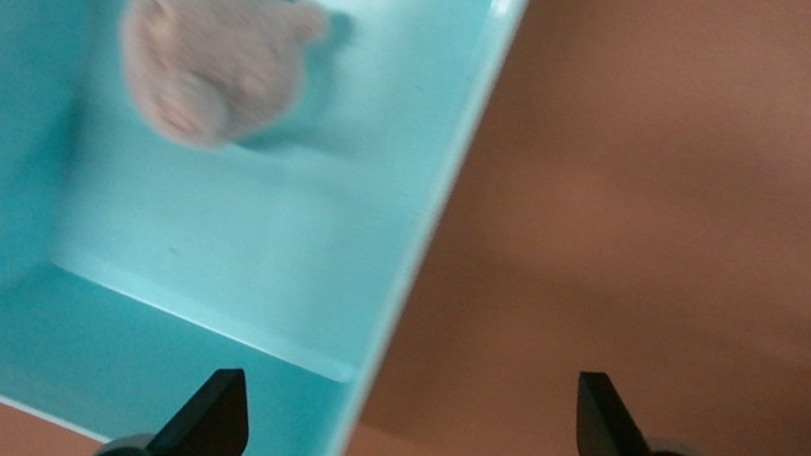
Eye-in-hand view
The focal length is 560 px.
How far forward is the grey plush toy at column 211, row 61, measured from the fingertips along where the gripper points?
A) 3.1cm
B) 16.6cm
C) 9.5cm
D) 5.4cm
C
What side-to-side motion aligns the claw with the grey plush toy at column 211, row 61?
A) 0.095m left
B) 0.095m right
A
